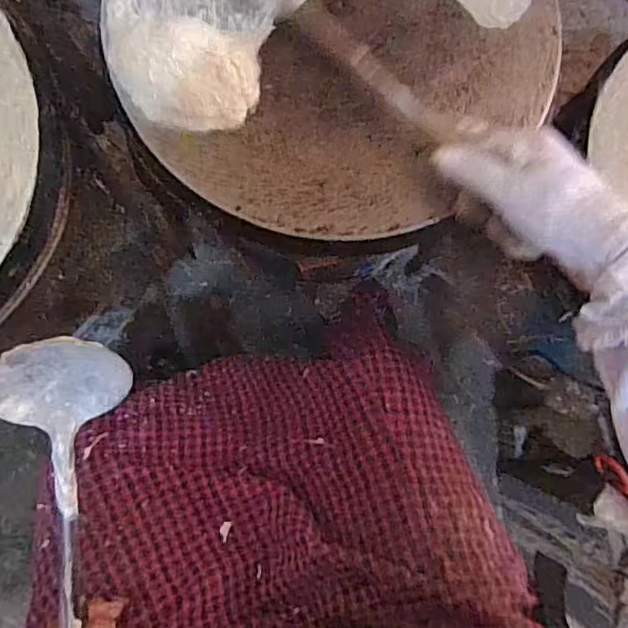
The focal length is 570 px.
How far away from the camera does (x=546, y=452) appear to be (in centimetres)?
98.8

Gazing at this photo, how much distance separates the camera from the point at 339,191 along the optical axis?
44.8 cm

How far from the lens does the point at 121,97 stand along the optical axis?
451 mm

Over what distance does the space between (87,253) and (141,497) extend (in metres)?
0.250

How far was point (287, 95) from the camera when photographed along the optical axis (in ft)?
1.463

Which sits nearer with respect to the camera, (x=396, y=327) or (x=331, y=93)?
(x=331, y=93)

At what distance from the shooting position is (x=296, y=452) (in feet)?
1.901

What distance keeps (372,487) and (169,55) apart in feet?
1.345

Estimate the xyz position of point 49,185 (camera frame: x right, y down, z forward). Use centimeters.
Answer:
(-21.4, -10.6, 45.8)

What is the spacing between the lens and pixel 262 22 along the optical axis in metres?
0.449

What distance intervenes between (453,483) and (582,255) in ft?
0.848

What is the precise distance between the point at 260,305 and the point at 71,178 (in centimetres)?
62.7

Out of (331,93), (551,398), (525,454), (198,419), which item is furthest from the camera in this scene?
(525,454)

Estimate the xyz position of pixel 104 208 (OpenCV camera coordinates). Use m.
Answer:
(-0.226, -0.115, 0.609)

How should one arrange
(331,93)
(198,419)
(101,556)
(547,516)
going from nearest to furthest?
(331,93) → (101,556) → (198,419) → (547,516)

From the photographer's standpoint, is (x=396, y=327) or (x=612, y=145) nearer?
(x=612, y=145)

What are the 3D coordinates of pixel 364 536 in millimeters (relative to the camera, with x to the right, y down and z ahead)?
(45, 197, 516)

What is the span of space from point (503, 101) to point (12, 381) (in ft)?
1.433

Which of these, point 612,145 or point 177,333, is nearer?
point 612,145

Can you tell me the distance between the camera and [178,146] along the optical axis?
44.8 cm

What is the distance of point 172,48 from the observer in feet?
1.418

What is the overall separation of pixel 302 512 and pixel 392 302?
0.618 meters

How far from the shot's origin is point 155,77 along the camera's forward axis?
43.6cm
